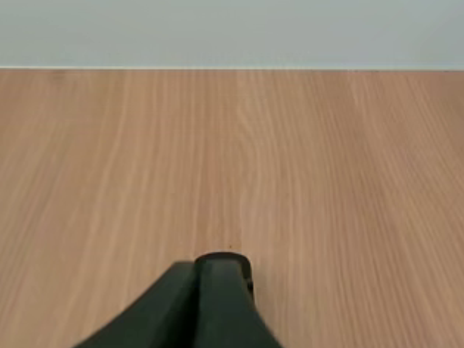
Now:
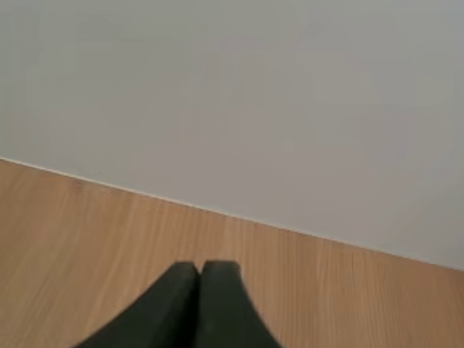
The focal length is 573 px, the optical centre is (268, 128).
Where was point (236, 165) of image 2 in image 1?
[231, 3]
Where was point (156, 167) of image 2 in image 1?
[141, 30]
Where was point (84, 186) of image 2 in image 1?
[66, 74]
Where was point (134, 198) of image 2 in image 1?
[127, 74]
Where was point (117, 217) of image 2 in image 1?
[110, 95]
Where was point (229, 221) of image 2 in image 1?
[241, 75]
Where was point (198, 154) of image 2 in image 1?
[183, 0]
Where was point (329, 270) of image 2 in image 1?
[368, 98]
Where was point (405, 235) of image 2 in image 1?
[448, 42]
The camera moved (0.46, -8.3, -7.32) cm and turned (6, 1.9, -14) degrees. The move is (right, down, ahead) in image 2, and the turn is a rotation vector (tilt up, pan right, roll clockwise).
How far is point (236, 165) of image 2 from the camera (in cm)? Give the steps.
Same point in image 1: (231, 3)
Lens distortion: small
Without the rotation = (231, 3) rotated by (-6, -1.9, 14) degrees = (237, 57)
Disparity in y = 57 − 165 = -108 px
Pixels from centre = 57 − 128 = -71 px
Depth = (focal length × move down − pixels from centre × move ahead) ÷ disparity = (573 × (-8.3) − (-71) × (-7.32)) ÷ (-108) = (-4755.9 − 519.72) ÷ (-108) = -5275.62 ÷ (-108) = 48.8 cm
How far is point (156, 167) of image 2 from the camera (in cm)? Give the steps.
Same point in image 1: (141, 30)
Lens distortion: small
Without the rotation = (141, 30) rotated by (-6, -1.9, 14) degrees = (143, 60)
Disparity in y = 60 − 167 = -107 px
Pixels from centre = 60 − 128 = -68 px
Depth = (focal length × move down − pixels from centre × move ahead) ÷ disparity = (573 × (-8.3) − (-68) × (-7.32)) ÷ (-107) = (-4755.9 − 497.76) ÷ (-107) = -5253.66 ÷ (-107) = 49.1 cm
